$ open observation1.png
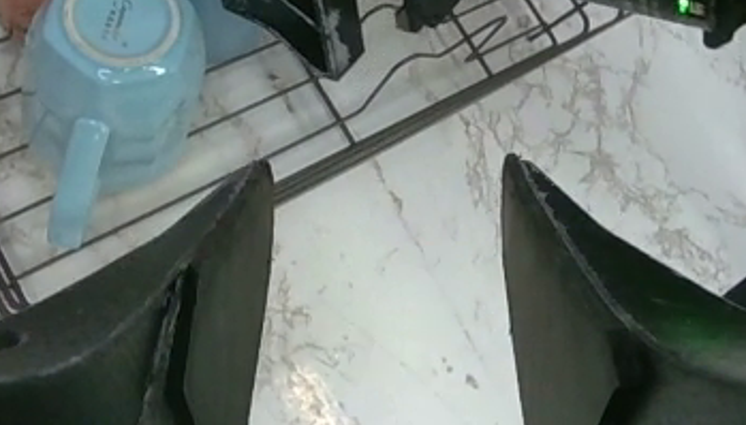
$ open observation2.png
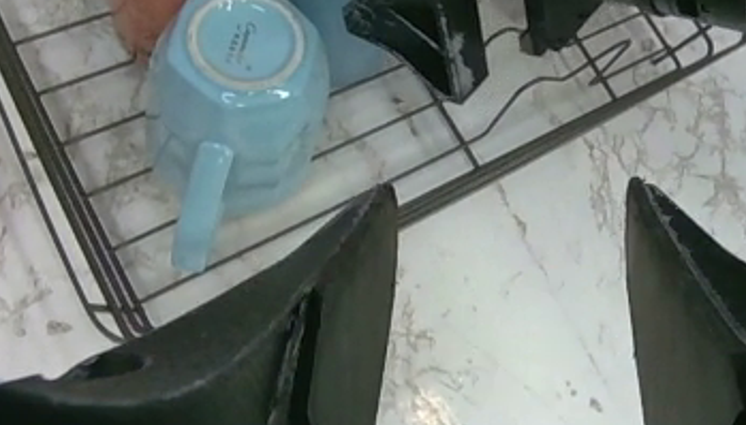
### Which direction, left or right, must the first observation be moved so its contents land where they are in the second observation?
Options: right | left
right

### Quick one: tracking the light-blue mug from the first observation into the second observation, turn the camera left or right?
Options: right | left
right

